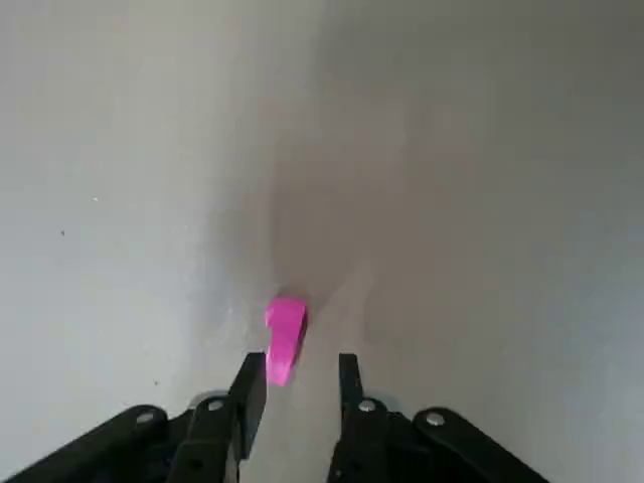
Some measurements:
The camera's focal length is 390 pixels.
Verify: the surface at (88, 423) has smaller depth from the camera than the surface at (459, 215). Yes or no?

no

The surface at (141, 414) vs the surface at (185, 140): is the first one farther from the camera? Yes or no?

no

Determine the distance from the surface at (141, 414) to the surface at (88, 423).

roughly 13.4 centimetres

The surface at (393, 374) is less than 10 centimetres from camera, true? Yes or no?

no

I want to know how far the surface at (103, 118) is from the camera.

roughly 16.3 centimetres

